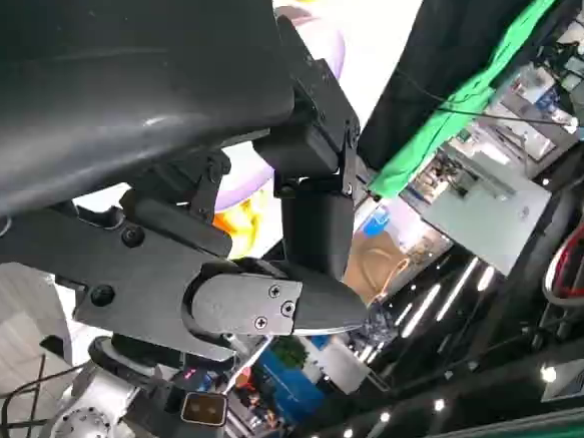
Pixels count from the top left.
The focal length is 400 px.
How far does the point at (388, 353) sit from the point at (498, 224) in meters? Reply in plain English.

About 3.32 meters apart.

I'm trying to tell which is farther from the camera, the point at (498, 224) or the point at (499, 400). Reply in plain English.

That would be the point at (499, 400).

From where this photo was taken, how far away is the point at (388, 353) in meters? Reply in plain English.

That's 4.34 meters.

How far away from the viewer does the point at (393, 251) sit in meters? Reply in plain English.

About 1.55 meters.

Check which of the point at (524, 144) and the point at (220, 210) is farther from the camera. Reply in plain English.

The point at (524, 144) is farther.

